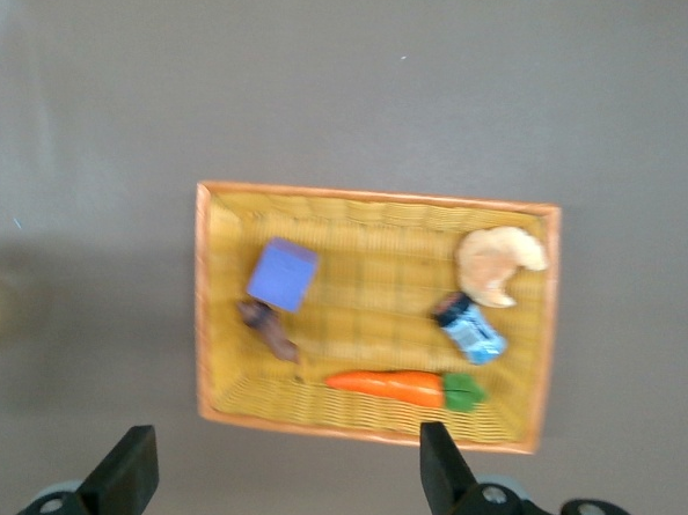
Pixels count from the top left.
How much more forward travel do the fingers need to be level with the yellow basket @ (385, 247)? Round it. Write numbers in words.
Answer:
Fifteen inches.
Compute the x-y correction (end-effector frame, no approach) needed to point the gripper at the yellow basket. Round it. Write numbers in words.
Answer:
Four inches right; two inches up.
